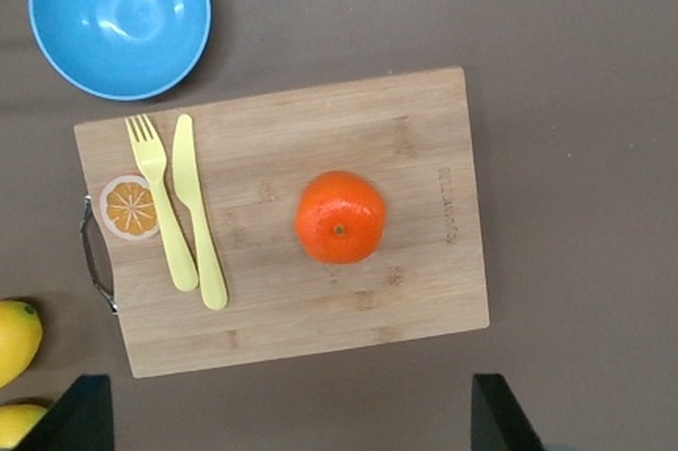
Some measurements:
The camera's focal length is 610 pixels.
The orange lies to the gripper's right.
